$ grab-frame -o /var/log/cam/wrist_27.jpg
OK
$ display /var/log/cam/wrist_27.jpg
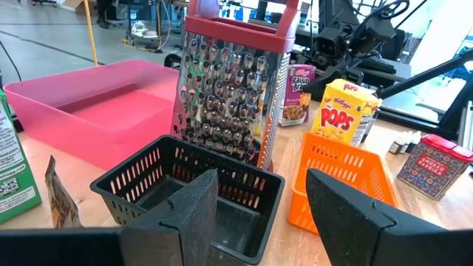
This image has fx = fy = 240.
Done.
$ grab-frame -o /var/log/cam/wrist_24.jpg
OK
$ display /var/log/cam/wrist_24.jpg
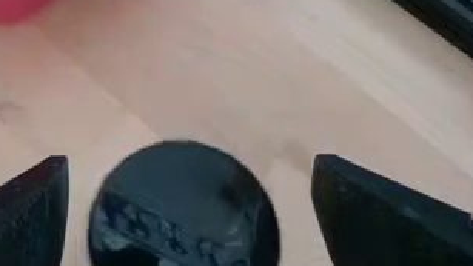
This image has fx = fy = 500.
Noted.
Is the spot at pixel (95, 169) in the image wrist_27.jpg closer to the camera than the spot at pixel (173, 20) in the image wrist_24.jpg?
no
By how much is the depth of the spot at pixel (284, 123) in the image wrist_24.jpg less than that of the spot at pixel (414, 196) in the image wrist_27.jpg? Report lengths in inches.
5.2
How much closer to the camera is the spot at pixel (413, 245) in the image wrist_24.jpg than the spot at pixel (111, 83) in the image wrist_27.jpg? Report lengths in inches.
14.6
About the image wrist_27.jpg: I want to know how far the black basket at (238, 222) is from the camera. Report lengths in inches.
10.5
